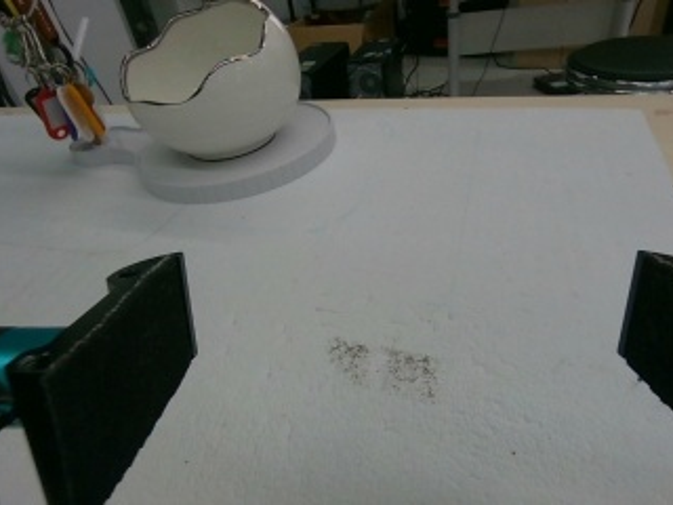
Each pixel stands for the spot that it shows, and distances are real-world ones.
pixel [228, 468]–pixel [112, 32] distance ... 1887 millimeters.
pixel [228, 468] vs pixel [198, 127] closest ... Pixel [228, 468].
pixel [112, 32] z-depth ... 1666 millimeters.
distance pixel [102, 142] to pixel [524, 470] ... 427 millimeters.
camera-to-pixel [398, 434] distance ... 174 millimeters.
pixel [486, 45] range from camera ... 1694 millimeters.
